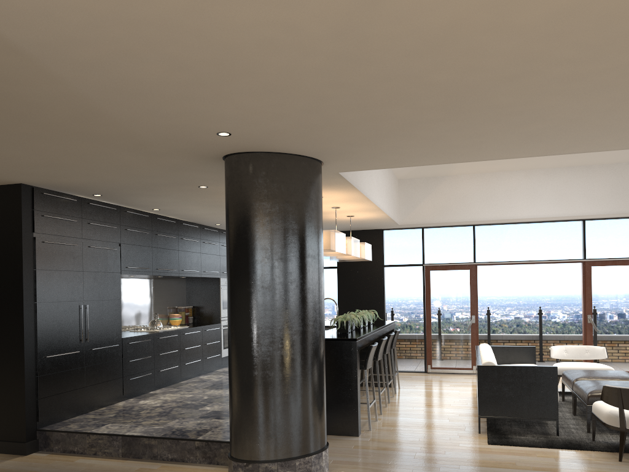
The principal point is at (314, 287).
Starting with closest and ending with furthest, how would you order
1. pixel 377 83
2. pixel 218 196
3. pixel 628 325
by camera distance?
pixel 377 83 → pixel 218 196 → pixel 628 325

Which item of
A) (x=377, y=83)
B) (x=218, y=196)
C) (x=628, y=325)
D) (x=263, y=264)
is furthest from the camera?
(x=628, y=325)

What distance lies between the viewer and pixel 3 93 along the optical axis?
9.92ft

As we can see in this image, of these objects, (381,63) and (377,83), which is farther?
(377,83)

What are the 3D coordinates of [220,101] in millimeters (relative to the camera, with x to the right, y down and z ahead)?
(-557, -1107, 3225)

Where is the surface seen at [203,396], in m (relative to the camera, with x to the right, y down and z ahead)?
(-1.48, 1.43, 7.19)

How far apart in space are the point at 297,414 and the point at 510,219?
6.26 meters

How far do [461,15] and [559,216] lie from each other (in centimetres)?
759

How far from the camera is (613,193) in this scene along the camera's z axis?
878 centimetres

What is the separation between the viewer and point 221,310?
9724 mm

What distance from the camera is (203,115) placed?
11.4 ft

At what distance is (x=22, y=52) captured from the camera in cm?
252

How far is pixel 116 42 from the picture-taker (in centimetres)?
244

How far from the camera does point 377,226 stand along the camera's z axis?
390 inches

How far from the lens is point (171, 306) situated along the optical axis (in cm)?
942

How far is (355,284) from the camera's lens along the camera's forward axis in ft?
34.4

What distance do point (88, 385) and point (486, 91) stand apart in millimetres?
5333

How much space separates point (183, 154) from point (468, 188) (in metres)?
6.24

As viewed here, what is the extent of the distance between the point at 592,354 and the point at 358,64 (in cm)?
705

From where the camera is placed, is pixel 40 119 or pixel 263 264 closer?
pixel 40 119

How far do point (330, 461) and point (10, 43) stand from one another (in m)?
4.07

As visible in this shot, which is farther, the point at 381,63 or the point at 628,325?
the point at 628,325

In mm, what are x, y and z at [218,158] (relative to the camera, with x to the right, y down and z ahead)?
(-810, -1100, 4598)
